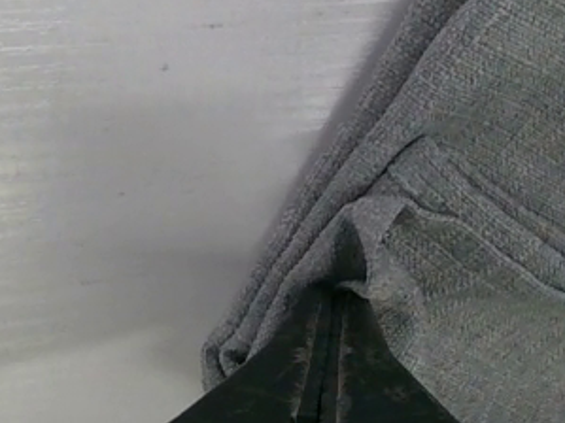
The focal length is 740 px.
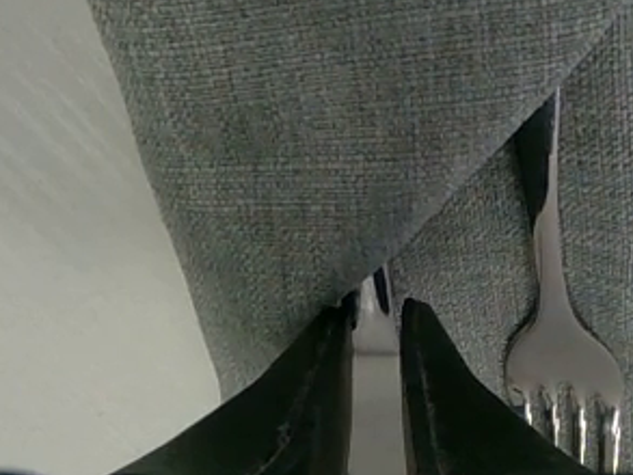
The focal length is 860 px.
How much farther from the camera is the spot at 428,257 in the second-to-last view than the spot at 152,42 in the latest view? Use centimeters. 2.4cm.
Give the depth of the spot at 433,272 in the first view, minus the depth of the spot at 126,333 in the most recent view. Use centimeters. -3.3cm.
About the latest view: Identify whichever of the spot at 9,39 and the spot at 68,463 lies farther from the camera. The spot at 68,463.
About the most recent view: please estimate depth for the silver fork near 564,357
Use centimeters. 15.7cm.
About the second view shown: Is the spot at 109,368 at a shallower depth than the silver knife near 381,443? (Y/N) N.
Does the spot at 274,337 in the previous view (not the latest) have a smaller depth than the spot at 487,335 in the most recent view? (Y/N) Y.
